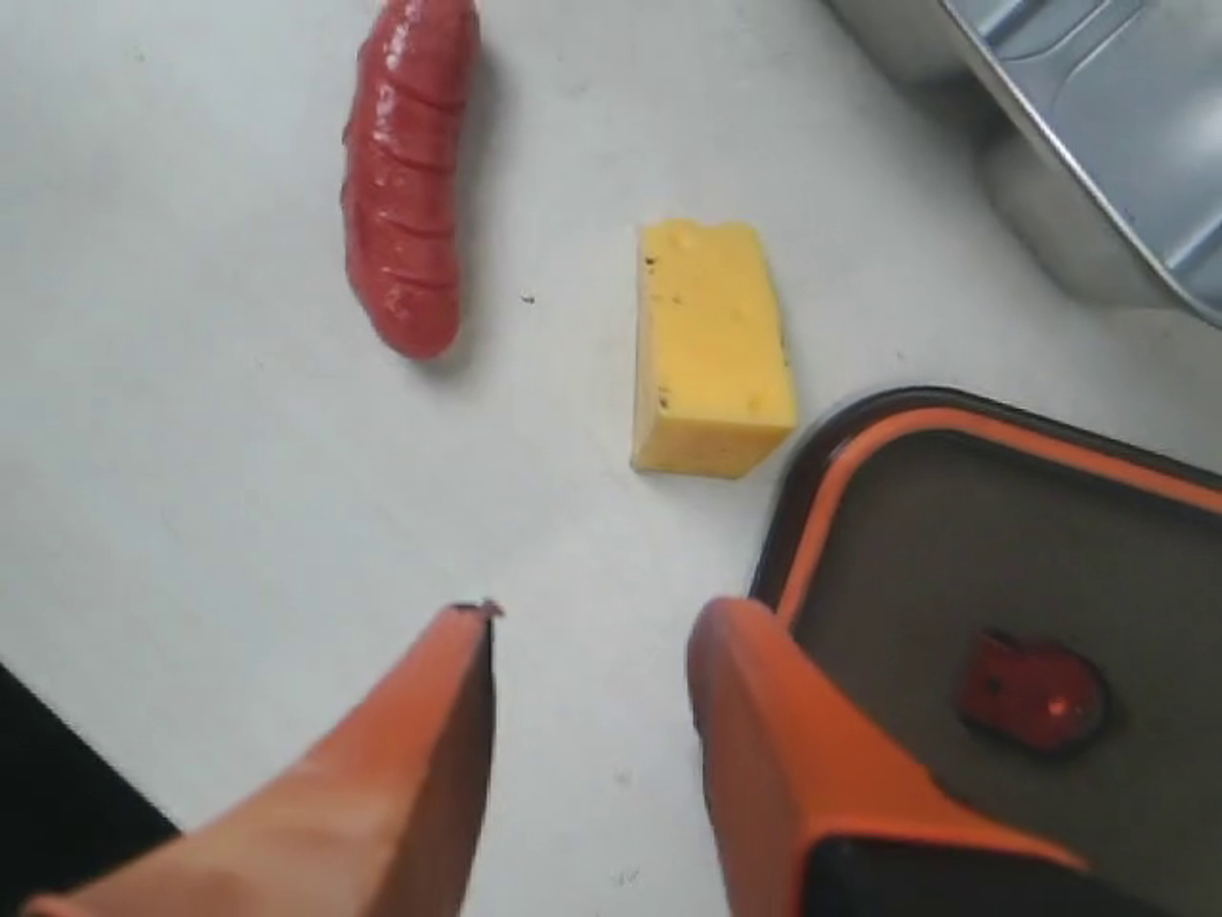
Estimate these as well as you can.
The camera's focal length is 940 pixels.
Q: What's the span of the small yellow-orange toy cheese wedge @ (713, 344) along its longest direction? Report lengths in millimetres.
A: 69 mm
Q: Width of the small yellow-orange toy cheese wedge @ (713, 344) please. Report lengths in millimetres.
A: 39 mm
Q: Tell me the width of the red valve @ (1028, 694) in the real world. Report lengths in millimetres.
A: 32 mm
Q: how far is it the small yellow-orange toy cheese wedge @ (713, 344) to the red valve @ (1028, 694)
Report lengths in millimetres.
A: 142 mm
